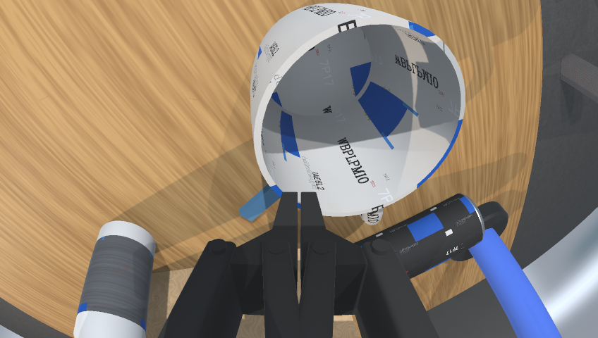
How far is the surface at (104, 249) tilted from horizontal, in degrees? 90 deg
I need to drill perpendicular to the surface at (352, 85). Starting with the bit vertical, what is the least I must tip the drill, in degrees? 0 deg
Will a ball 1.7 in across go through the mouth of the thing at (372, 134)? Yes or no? Yes
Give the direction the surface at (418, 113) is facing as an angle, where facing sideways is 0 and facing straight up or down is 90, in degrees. 2 deg
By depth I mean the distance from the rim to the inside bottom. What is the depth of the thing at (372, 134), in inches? 2.9 in
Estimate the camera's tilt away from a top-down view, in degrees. 40 deg
